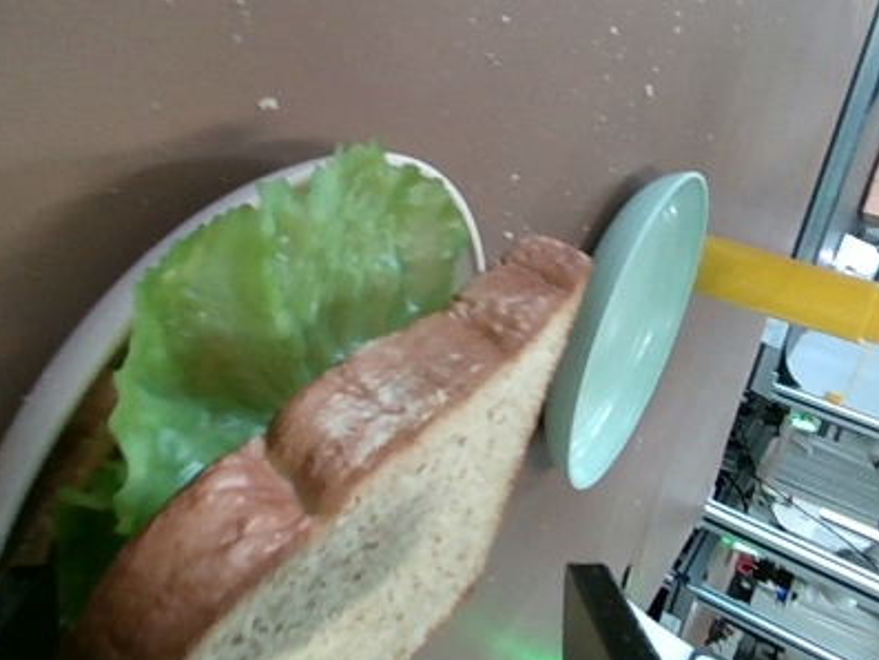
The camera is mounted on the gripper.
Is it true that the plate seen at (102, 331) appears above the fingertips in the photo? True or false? true
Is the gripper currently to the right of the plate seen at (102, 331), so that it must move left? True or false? true
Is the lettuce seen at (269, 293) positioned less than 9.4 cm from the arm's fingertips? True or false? true
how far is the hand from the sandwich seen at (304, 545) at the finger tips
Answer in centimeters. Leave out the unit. 3.8
